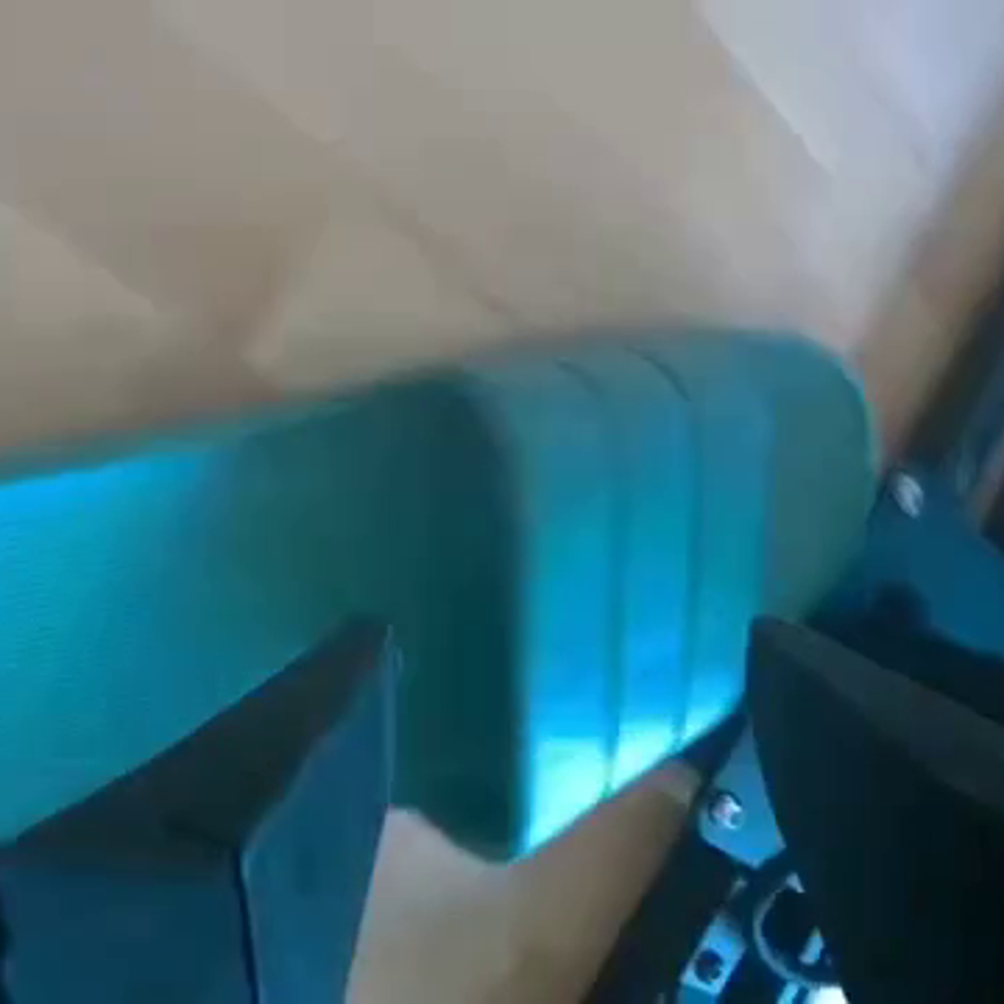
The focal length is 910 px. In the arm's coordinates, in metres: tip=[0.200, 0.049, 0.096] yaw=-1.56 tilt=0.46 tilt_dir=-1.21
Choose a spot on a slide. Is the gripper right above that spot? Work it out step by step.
Slide: pixel (450, 603)
Spot straight below the gripper: (368, 499)
Offset right in the image: about 0.014 m
Offset up in the image: about -0.021 m
Image right, in the arm's axes = (cos(yaw), sin(yaw)) = (cos(-1.56), sin(-1.56)) = (0.011, -1.000)
Image up, in the arm's axes = (-sin(yaw), cos(yaw)) = (1.000, 0.011)
Move = offset right * image right + offset up * image up = 0.014 * (0.011, -1.000) + (-0.021) * (1.000, 0.011) = (-0.021, -0.014) m
New position = tip + move = (0.200, 0.049) + (-0.021, -0.014) = (0.179, 0.035) m
Length of the move = sqrt((-0.021)^2 + (-0.014)^2) = 0.025 m
Lined up (within 0.02 m)? 0.025 >= 0.02, so no
